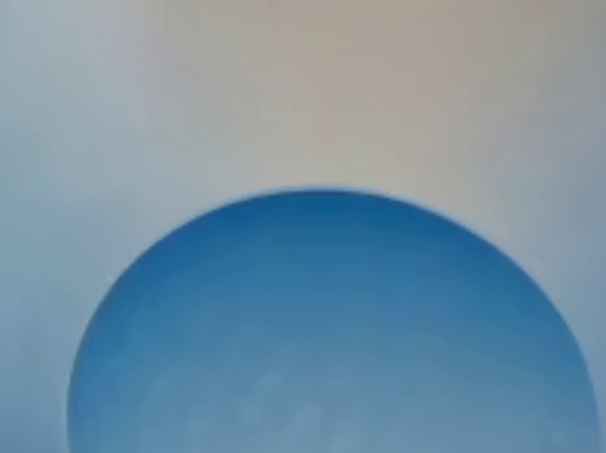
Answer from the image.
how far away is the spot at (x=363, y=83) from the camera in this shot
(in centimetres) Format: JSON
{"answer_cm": 7.3}
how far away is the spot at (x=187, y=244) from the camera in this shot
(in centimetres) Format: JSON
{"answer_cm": 7.8}
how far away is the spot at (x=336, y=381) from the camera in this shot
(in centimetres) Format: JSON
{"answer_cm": 8.0}
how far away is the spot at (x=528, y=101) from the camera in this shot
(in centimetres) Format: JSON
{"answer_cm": 7.3}
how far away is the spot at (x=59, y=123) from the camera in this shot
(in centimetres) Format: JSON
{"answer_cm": 7.6}
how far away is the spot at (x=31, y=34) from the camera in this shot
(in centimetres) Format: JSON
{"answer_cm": 7.4}
